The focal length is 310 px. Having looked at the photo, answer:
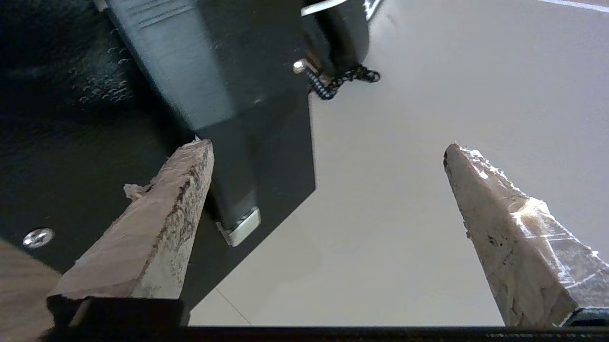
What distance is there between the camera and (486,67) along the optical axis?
13.71 inches

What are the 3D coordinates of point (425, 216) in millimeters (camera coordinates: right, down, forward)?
(149, 54, 369)

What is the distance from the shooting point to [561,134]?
0.306m

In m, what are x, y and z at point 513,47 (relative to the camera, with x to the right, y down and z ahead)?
(0.238, -0.142, 0.337)

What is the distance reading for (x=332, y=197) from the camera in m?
0.429

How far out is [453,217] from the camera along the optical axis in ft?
1.168

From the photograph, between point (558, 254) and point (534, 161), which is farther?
point (534, 161)

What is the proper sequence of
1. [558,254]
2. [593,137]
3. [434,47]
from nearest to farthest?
[558,254] → [593,137] → [434,47]

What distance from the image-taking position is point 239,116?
15.3cm

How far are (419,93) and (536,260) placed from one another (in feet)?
1.135

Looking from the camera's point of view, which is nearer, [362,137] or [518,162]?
[518,162]

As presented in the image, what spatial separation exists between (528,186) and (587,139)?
2.76 inches

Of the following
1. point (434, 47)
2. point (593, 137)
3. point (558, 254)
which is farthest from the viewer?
point (434, 47)

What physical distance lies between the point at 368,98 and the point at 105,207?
0.363 meters

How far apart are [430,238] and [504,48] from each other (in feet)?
0.773

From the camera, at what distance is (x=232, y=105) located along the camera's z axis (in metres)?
0.146

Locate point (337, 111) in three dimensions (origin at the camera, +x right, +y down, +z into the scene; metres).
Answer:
(0.049, -0.090, 0.448)

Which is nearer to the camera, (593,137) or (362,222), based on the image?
(593,137)

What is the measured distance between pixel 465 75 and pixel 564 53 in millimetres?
94

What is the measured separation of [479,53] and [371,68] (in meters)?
0.134

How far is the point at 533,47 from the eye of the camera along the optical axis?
0.327 metres

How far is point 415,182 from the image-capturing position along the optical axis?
0.377 metres

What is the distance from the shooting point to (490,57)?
348 millimetres
